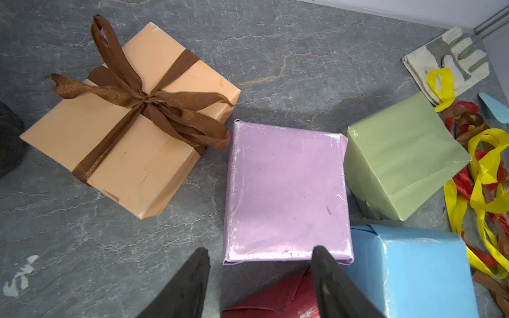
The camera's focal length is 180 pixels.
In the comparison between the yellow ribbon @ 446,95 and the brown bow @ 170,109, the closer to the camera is the brown bow.
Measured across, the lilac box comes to 127 mm.
